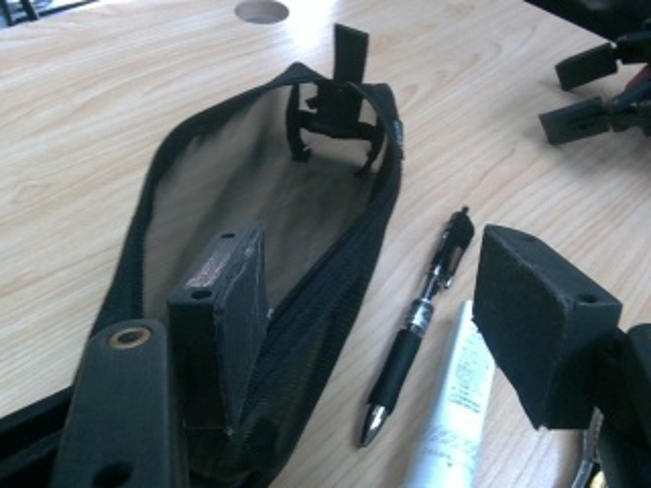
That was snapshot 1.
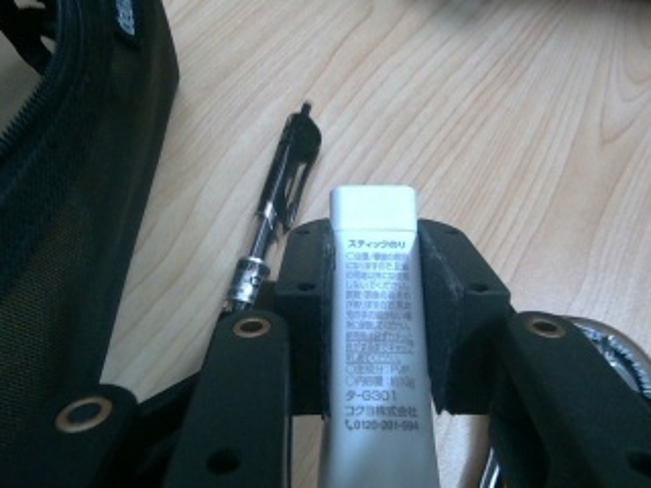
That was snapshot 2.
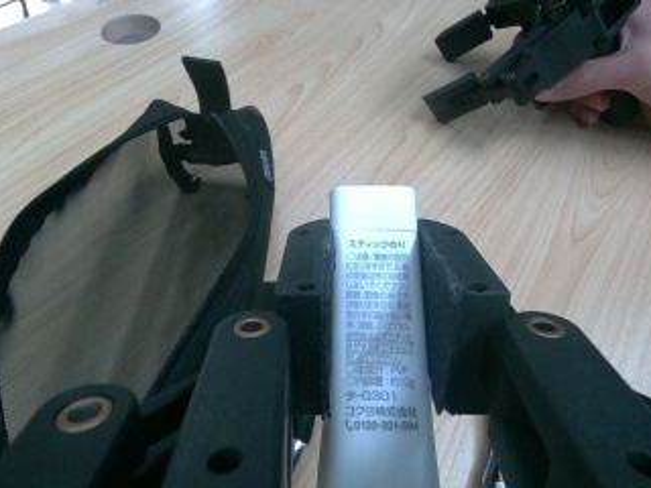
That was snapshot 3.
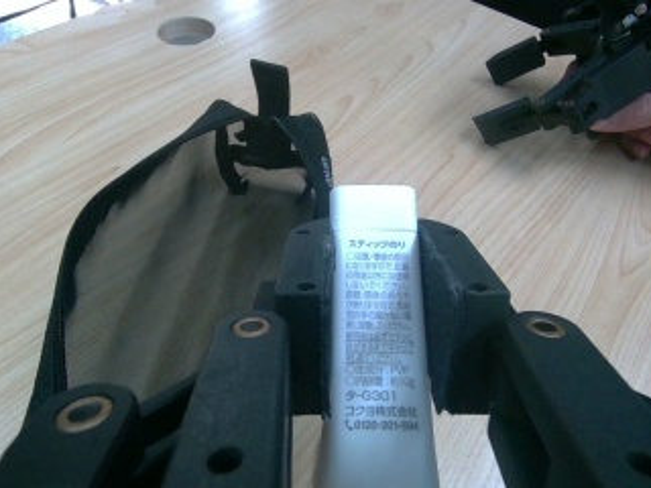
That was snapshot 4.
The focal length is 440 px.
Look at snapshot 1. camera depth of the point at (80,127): 29 centimetres.
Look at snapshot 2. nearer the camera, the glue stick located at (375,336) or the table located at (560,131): The glue stick.
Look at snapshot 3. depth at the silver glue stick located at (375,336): 9 centimetres.
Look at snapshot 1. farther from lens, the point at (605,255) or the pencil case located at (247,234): The point at (605,255).
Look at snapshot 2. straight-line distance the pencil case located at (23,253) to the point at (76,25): 5 centimetres.
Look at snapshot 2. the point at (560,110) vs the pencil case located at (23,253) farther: The point at (560,110).
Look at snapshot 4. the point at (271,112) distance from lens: 24 centimetres.
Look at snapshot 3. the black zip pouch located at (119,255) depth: 25 centimetres.
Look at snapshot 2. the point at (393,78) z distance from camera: 20 centimetres.
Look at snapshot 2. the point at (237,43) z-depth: 21 centimetres.
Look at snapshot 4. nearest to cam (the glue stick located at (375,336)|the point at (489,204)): The glue stick located at (375,336).
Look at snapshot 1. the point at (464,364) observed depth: 19 centimetres.
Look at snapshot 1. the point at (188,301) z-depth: 7 centimetres.
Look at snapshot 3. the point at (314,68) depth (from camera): 36 centimetres.
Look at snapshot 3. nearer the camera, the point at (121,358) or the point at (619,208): The point at (121,358).
